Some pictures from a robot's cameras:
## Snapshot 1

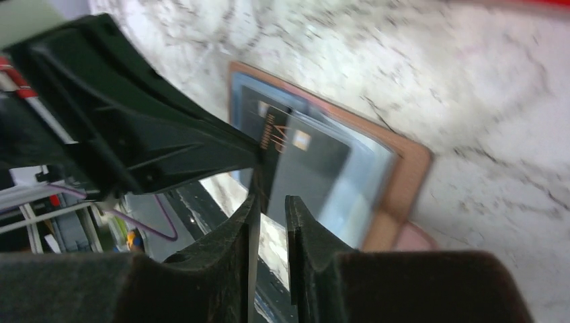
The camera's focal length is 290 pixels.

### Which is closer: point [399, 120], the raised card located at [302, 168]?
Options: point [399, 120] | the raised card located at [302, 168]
point [399, 120]

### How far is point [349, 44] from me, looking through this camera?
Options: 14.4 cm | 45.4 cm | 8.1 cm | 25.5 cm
14.4 cm

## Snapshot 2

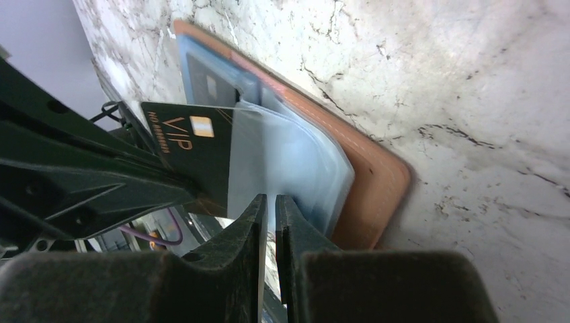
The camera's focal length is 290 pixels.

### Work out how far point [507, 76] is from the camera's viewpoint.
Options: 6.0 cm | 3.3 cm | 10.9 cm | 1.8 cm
6.0 cm

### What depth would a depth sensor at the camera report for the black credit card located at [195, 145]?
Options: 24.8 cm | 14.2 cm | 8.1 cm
14.2 cm

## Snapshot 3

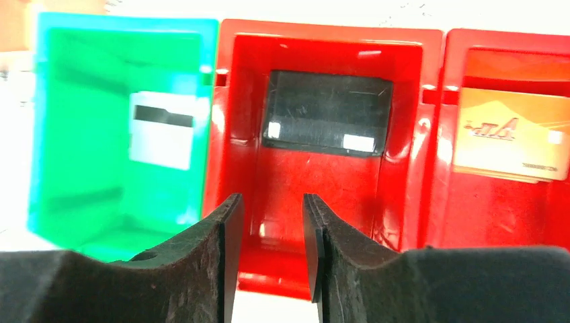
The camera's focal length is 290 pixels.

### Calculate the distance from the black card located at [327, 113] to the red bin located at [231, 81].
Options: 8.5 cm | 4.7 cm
8.5 cm

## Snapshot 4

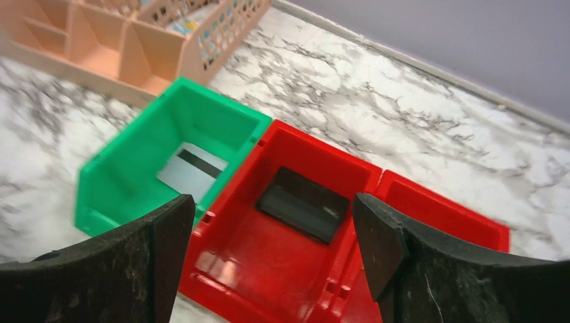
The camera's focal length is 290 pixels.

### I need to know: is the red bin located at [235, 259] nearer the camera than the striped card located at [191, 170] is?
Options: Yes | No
Yes

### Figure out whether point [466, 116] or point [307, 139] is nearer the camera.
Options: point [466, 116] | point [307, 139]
point [307, 139]

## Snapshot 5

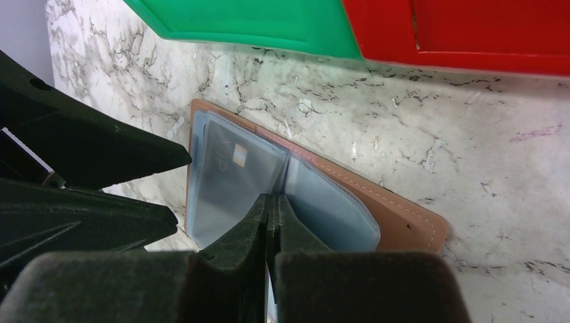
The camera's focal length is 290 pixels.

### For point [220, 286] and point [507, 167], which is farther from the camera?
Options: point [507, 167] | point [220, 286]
point [507, 167]

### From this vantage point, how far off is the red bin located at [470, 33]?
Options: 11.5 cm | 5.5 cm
5.5 cm

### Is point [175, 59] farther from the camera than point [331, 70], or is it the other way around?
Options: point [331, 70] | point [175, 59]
point [175, 59]

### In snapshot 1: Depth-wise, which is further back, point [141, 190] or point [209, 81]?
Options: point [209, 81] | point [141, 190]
point [209, 81]

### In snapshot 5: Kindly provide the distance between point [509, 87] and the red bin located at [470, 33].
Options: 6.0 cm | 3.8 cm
3.8 cm

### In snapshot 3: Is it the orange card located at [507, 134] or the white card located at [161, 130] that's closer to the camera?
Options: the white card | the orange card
the orange card

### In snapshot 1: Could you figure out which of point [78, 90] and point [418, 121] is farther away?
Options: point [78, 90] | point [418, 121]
point [78, 90]

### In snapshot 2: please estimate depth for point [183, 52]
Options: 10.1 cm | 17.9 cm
17.9 cm

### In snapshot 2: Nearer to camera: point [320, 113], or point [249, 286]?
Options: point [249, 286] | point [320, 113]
point [249, 286]

